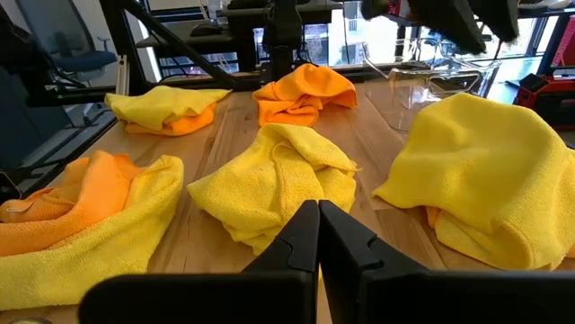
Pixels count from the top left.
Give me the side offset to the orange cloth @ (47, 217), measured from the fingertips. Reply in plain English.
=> I need to move sideways to line up with the orange cloth @ (47, 217), and the move is 231 millimetres to the left.
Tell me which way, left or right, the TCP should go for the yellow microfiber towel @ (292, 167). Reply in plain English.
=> To grasp the yellow microfiber towel @ (292, 167), the jaws have to slide left.
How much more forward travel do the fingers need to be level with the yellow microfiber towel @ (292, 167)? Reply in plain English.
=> Along where the gripper points, the separation between its tips and the yellow microfiber towel @ (292, 167) is 197 millimetres.
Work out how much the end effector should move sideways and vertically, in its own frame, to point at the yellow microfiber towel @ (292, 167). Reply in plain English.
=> In gripper coordinates, pointing the fingers straight at the yellow microfiber towel @ (292, 167) calls for a shift of 12 millimetres to the left and 59 millimetres down.
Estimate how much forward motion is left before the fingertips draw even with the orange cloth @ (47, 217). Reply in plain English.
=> Depth-wise, along the approach, the orange cloth @ (47, 217) lies in front of the fingers by 128 millimetres.
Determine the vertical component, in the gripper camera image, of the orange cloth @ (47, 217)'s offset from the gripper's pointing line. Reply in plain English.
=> In the wrist view, the vertical jog that puts the tool tip in line with the orange cloth @ (47, 217) is 80 millimetres down.
